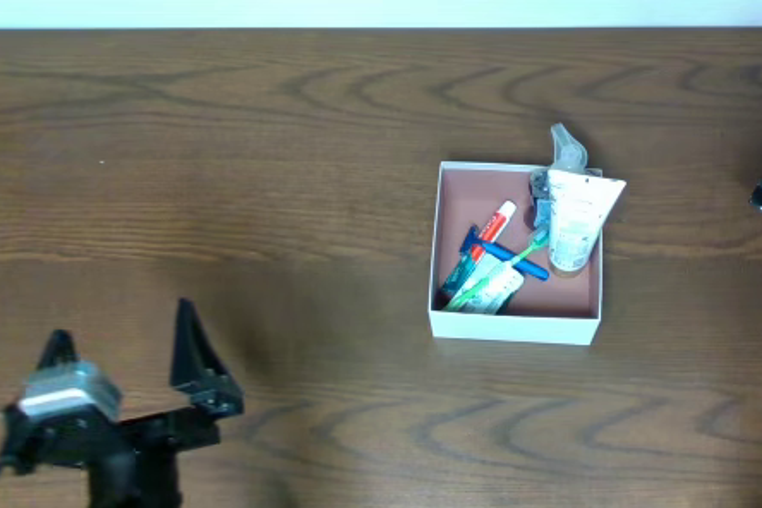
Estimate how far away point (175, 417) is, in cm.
50.2
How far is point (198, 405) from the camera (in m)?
0.55
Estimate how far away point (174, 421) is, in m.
0.50
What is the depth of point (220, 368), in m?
0.56
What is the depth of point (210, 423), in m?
0.55
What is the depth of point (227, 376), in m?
0.56
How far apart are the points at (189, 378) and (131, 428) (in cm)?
4.8
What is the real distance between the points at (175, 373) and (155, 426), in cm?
3.6
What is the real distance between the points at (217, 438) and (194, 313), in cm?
9.1
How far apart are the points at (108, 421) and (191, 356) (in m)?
0.07
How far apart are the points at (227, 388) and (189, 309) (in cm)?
6.3
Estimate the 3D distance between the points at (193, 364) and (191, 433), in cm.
4.9
